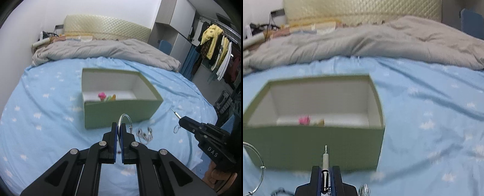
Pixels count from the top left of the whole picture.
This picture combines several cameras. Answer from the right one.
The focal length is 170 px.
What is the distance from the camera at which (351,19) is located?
1.706m

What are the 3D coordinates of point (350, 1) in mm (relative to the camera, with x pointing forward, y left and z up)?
(1618, 72, 1035)

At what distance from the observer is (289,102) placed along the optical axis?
39.4cm

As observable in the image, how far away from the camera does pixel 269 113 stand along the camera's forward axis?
0.356m

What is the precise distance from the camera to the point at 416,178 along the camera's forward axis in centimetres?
27.1

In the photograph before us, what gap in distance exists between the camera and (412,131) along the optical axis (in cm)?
37.7

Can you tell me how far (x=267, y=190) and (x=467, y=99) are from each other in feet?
2.082

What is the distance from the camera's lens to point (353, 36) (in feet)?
2.618

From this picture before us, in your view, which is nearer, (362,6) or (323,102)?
(323,102)

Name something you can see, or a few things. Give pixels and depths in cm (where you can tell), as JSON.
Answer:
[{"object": "slim silver pendant stick", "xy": [325, 161]}, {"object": "open green box", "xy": [314, 146], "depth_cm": 24.3}]

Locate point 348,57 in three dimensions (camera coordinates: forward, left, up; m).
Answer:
(0.795, 0.068, 0.192)

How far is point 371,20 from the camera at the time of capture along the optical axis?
5.666 ft

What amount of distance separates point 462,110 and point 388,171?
32.5cm

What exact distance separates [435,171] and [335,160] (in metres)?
0.192

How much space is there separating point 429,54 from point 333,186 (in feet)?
2.690

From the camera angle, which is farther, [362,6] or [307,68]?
[362,6]

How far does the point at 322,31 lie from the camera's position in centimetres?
140.6

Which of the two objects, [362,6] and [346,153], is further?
[362,6]
